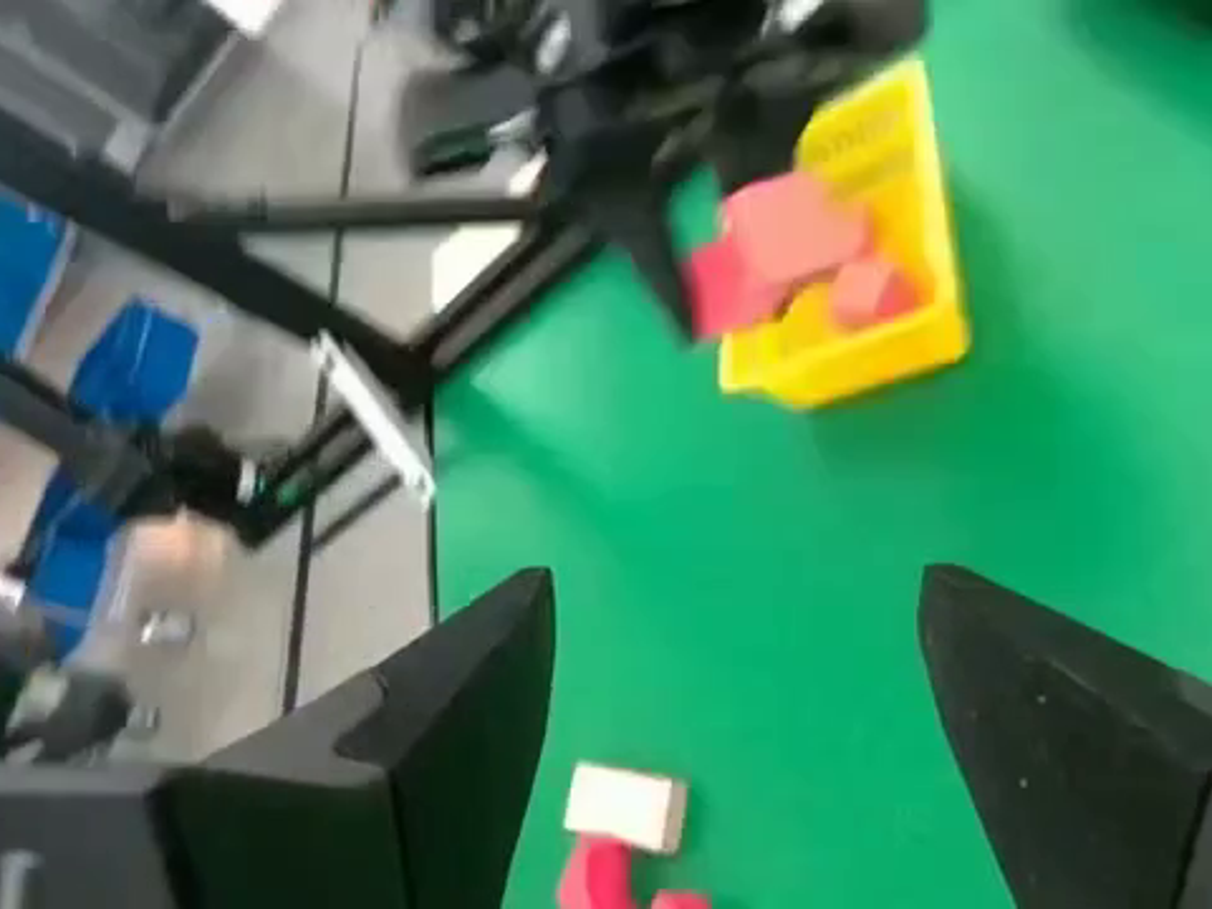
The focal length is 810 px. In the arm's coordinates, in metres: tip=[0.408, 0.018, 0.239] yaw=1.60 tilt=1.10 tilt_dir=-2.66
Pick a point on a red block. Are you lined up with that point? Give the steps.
Red block: pixel (592, 859)
Where the gripper would land if lowered straight down: (1175, 821)
Gap right in the image ≈ -0.230 m
Gap up in the image ≈ 0.003 m
Image right, in the arm's axes = (cos(yaw), sin(yaw)) = (cos(1.60), sin(1.60)) = (-0.029, 1.000)
Image up, in the arm's axes = (-sin(yaw), cos(yaw)) = (-1.000, -0.029)
Move = gap right * image right + gap up * image up = -0.230 * (-0.029, 1.000) + 0.003 * (-1.000, -0.029) = (0.004, -0.230) m
Target = tip + move = (0.408, 0.018) + (0.004, -0.230) = (0.412, -0.212) m
Length of the move = sqrt(0.004^2 + (-0.230)^2) = 0.230 m
Lined up (within 0.02 m)? 0.230 >= 0.02, so no
